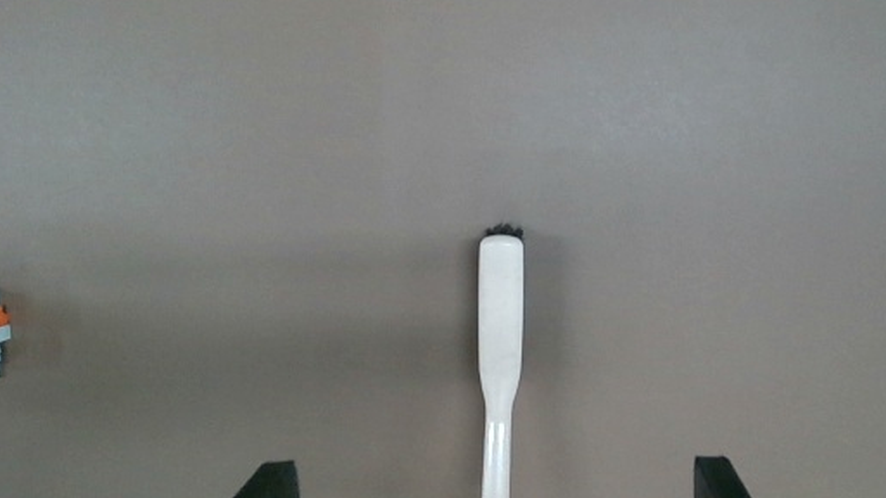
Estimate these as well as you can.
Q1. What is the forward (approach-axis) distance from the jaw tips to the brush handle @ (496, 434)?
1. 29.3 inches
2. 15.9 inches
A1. 2. 15.9 inches

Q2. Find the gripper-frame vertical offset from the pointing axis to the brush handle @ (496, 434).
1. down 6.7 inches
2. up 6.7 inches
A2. 1. down 6.7 inches

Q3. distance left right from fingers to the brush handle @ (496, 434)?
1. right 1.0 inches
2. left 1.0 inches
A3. 2. left 1.0 inches

